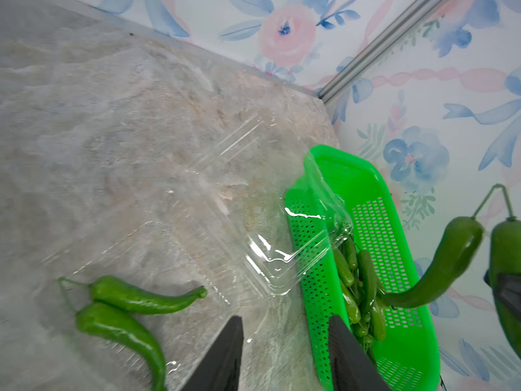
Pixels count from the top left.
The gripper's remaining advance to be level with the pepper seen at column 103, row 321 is 0.05 m.
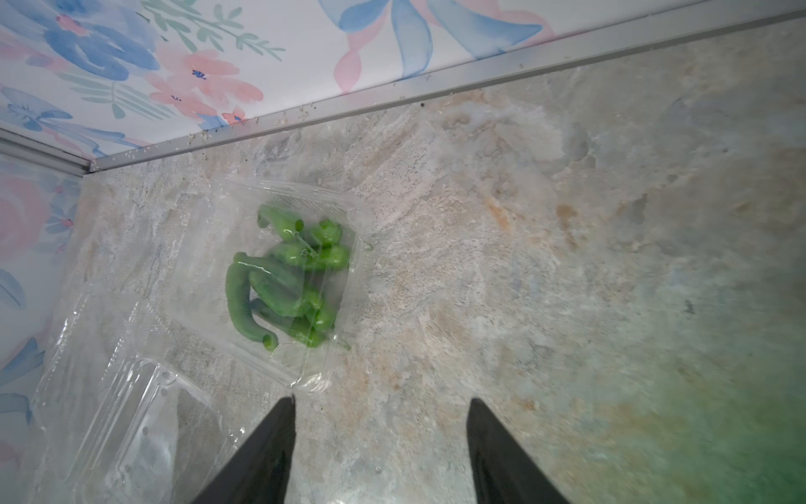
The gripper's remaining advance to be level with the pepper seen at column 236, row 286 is 0.15 m.
